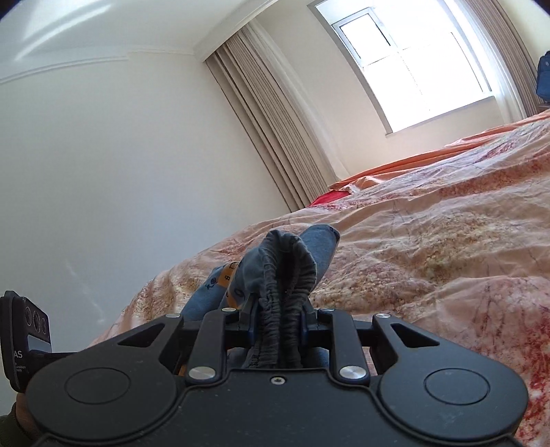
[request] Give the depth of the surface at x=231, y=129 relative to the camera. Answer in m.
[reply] About 2.52 m from the camera.
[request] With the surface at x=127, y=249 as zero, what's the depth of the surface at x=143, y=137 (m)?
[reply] About 0.26 m further away.
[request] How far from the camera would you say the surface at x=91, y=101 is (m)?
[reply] Around 1.33 m.
